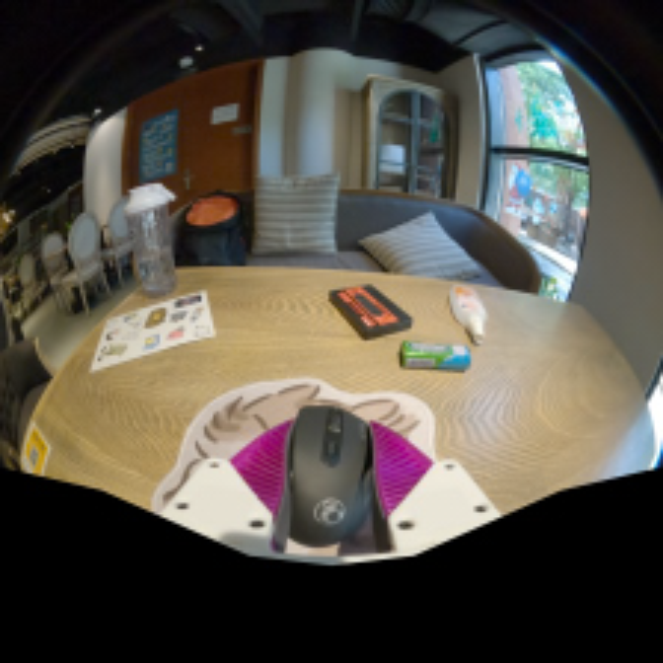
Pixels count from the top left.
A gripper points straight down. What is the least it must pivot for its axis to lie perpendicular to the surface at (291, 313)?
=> around 0 deg
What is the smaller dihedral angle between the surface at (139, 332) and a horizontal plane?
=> around 0 deg
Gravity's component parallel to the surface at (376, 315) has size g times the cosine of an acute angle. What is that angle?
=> around 89 deg
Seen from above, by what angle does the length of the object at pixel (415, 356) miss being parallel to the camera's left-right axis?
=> around 8 deg
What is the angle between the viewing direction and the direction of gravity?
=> around 55 deg
